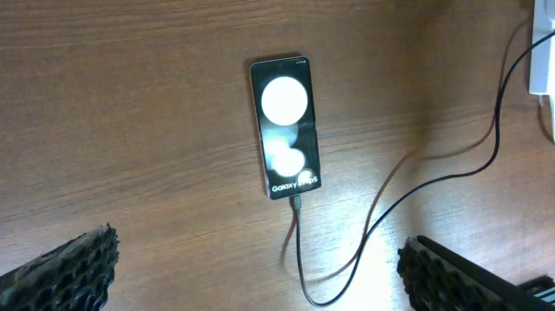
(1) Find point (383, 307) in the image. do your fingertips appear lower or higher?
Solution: Higher.
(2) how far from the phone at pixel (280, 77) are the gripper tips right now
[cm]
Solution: Around 27.9 centimetres.
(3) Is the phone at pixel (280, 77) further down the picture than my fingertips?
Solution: No.
